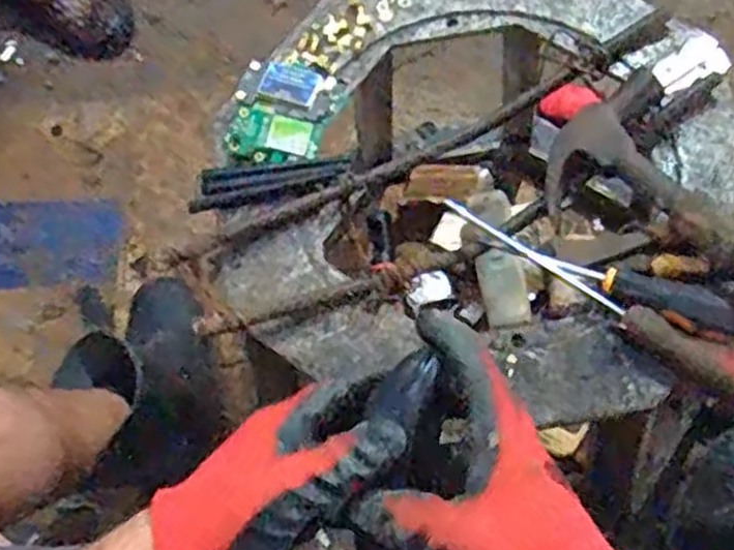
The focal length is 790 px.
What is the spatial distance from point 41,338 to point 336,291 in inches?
20.90

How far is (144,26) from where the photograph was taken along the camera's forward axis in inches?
44.19

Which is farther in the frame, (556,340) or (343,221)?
(343,221)

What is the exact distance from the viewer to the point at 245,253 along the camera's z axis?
1.884ft

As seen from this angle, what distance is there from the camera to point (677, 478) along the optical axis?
2.559 ft

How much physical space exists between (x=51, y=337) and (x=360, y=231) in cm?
51.7

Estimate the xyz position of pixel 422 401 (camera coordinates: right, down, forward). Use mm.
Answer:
(28, 64, 399)

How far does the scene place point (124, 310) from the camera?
0.95 meters

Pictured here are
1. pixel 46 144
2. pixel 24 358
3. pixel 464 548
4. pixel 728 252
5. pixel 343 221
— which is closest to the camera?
pixel 464 548

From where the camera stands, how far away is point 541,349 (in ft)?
1.72

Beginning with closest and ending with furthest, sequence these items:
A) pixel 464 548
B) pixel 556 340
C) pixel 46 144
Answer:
1. pixel 464 548
2. pixel 556 340
3. pixel 46 144

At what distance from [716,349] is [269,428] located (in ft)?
0.93

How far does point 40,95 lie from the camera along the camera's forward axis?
1070 millimetres

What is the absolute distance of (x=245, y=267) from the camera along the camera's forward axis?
57.0 cm

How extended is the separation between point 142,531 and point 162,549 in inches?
0.52

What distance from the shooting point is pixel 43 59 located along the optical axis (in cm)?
110.1

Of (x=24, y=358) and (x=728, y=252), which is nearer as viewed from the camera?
(x=728, y=252)

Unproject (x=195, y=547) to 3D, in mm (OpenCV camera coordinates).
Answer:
(-80, 128, 380)

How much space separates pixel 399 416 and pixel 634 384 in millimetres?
194

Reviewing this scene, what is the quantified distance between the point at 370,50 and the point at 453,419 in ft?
1.15

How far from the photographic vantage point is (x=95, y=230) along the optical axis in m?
1.00

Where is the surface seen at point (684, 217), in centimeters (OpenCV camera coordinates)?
(20.5, -3.7, 49.6)

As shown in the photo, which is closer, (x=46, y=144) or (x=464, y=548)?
(x=464, y=548)
